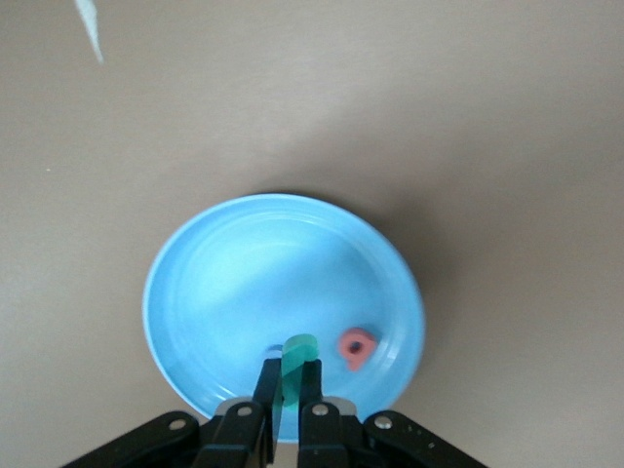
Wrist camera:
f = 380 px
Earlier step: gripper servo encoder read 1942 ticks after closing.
Prompt: Of the two, the teal-green letter at <296, 356> and the blue plate at <224, 283>, which is closest to the camera?
Response: The teal-green letter

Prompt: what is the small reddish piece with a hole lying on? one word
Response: Plate

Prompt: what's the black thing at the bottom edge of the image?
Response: It's the robot's two-fingered gripper.

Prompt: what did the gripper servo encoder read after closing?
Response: It read 1942 ticks.

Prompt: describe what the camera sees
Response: A black gripper holds a green piece over a round blue plate that has a small reddish piece on it, all against a plain beige surface.

